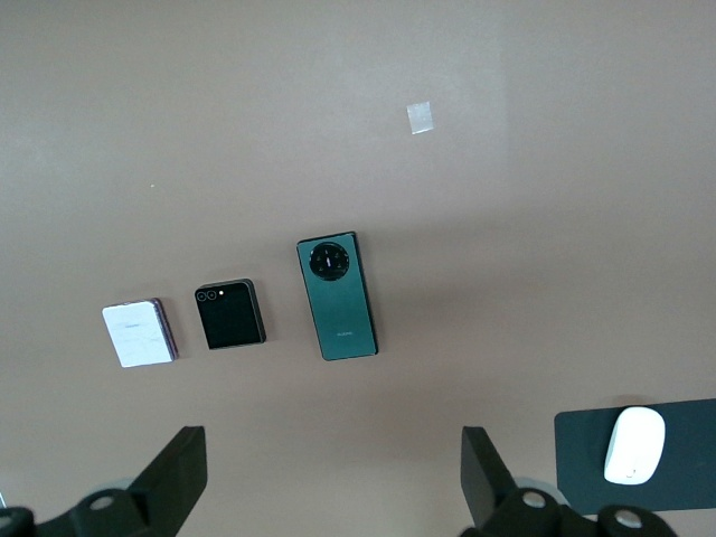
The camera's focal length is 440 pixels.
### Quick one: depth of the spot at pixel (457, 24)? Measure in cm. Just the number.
44

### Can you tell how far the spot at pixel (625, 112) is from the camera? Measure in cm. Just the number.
45

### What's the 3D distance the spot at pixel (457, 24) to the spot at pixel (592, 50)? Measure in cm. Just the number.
14

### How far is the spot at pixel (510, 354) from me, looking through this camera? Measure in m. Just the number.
0.54

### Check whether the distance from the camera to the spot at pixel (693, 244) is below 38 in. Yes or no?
yes

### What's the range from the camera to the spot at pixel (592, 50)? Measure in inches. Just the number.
17

